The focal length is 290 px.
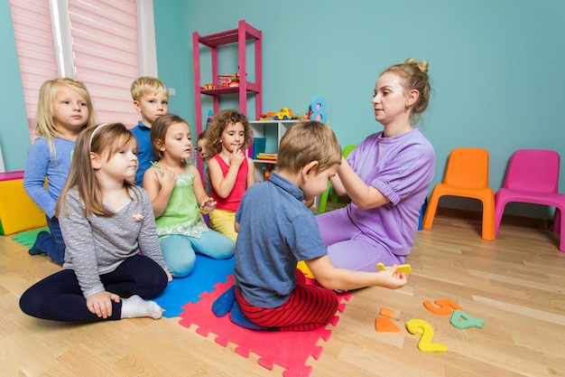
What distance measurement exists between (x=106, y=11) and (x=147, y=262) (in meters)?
3.03

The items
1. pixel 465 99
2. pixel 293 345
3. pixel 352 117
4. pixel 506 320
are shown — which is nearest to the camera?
pixel 293 345

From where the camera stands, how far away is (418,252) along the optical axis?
68.2 inches

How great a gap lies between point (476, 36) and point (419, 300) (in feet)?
7.21

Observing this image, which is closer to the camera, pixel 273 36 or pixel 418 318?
pixel 418 318

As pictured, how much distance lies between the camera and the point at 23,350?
899 millimetres

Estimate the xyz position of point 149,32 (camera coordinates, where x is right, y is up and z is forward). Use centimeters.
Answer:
(-153, 179, 332)

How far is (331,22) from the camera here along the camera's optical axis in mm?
2793

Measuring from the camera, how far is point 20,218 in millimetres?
1922

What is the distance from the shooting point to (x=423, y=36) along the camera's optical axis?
2449 mm

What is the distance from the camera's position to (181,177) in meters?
1.52

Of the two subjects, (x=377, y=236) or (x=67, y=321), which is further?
(x=377, y=236)

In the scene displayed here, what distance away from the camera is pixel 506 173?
7.61ft

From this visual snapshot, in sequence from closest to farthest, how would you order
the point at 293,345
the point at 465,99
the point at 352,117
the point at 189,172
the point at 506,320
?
the point at 293,345
the point at 506,320
the point at 189,172
the point at 465,99
the point at 352,117

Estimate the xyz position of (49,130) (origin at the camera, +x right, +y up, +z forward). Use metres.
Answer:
(-1.11, 0.28, 1.37)

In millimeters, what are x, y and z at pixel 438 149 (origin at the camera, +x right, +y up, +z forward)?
(1368, 341, 2531)

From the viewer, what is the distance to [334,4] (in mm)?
2752

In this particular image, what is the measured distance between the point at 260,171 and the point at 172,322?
2.30 meters

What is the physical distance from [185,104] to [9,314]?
10.4 feet

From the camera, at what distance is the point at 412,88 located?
1237 millimetres

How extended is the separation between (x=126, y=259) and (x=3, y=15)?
7.76 feet

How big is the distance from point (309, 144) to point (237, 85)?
2.51m

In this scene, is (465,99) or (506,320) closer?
(506,320)
